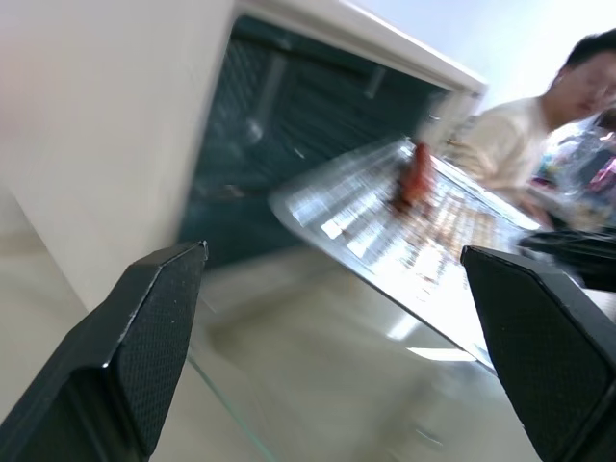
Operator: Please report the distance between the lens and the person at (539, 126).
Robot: 1.015 metres
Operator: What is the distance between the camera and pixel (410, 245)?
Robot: 0.244 metres
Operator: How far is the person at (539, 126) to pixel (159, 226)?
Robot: 1.127 metres
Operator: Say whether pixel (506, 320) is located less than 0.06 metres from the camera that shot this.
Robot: No
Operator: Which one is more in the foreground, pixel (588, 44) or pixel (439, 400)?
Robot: Pixel (439, 400)
